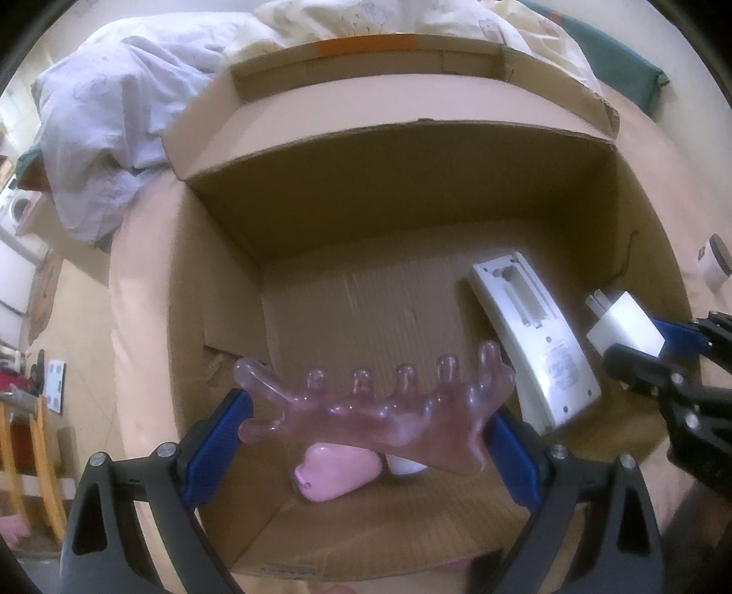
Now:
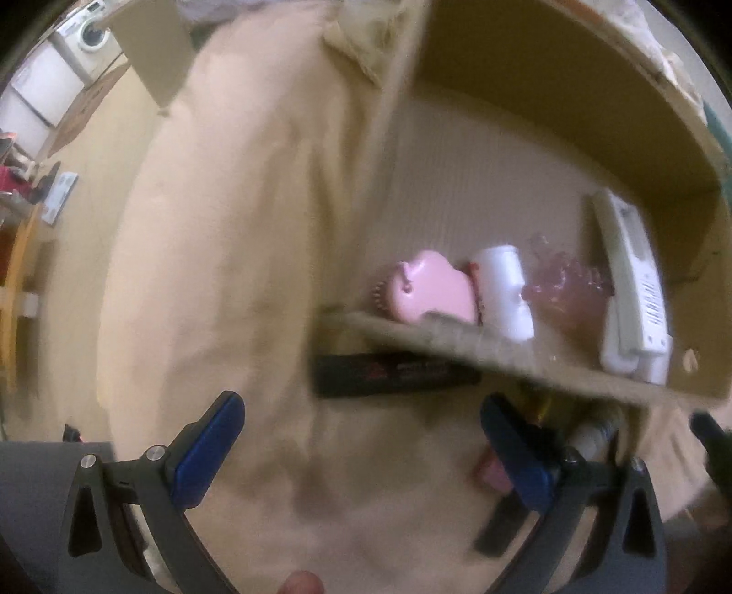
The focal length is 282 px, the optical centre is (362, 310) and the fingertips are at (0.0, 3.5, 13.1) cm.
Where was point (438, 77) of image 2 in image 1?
[281, 252]
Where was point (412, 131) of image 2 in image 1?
[276, 329]
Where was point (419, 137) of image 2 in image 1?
[282, 333]
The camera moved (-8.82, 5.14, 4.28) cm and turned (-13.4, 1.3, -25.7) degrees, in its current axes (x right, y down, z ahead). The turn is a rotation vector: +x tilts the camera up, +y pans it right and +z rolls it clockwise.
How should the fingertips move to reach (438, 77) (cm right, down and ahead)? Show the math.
In image 1: (281, 252)
Lens distortion: too large to triangulate
Depth ≈ 13.8 cm
Right of the camera ≈ 5.1 cm
Down from the camera ≈ -15.9 cm
Offset = (right, down, depth) - fingertips = (5.1, -15.9, 13.8) - (0.0, 3.5, 13.1) = (5.1, -19.4, 0.7) cm
If I closed now, would that point be between the fingertips? no
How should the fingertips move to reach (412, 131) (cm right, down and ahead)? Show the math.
In image 1: (276, 329)
Lens distortion: too large to triangulate
Depth ≈ 14.8 cm
Right of the camera ≈ 3.1 cm
Down from the camera ≈ -11.1 cm
Offset = (right, down, depth) - fingertips = (3.1, -11.1, 14.8) - (0.0, 3.5, 13.1) = (3.1, -14.6, 1.7) cm
If I closed now, would that point be between the fingertips? no
